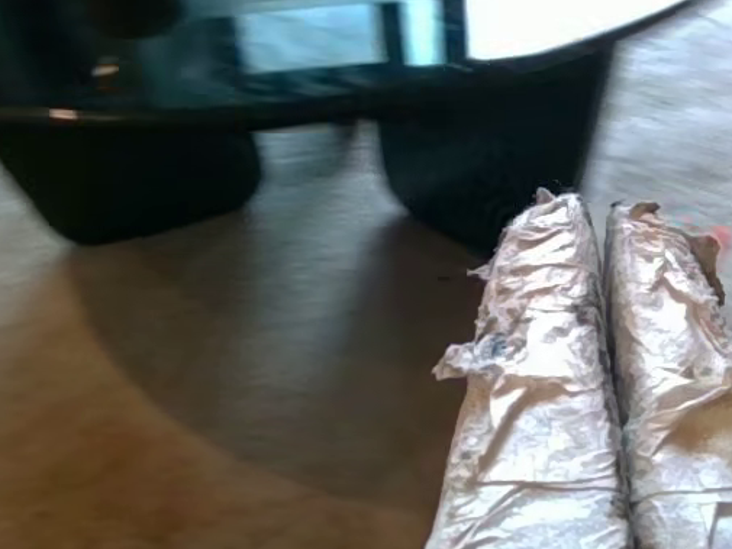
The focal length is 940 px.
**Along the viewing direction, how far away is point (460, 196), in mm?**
about 968 mm

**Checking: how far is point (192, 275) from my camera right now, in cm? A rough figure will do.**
about 104 cm

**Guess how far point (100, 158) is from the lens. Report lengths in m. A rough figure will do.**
about 1.00 m

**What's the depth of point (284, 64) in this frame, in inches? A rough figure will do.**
about 21 in

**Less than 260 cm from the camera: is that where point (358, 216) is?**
yes

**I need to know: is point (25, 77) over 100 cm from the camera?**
no

